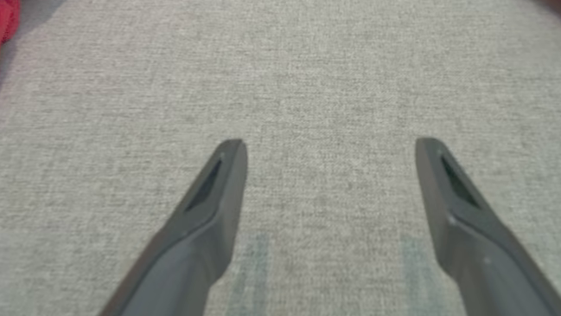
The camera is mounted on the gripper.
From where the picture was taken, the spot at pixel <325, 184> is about 14.0 centimeters away.
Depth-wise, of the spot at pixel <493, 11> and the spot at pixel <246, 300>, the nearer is the spot at pixel <246, 300>.
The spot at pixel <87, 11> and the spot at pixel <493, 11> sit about 19.3 centimeters from each other.
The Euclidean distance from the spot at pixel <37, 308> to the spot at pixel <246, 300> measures 5.7 centimeters.
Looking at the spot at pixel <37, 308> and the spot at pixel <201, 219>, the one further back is the spot at pixel <37, 308>.
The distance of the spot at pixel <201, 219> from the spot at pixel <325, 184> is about 6.5 centimeters.
